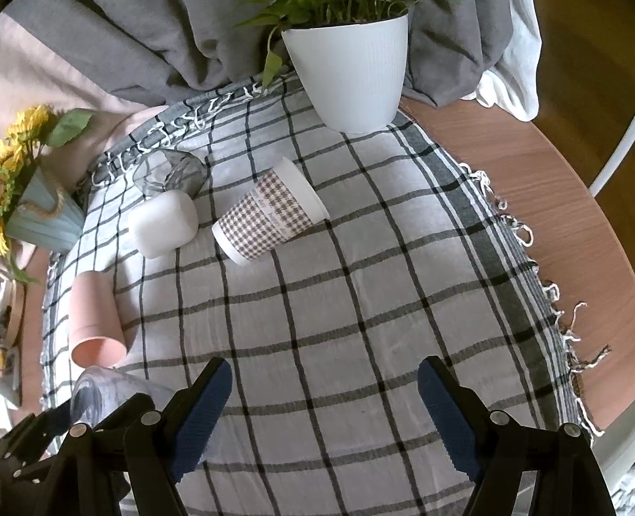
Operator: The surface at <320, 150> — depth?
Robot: In camera coordinates, the surface at <320, 150> has a depth of 343 millimeters.
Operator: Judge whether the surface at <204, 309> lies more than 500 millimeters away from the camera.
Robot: no
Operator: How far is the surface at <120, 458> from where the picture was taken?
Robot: From the viewpoint of this photo, the surface at <120, 458> is 52 millimeters away.
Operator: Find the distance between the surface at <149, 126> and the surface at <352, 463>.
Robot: The direct distance between the surface at <149, 126> and the surface at <352, 463> works out to 590 millimeters.
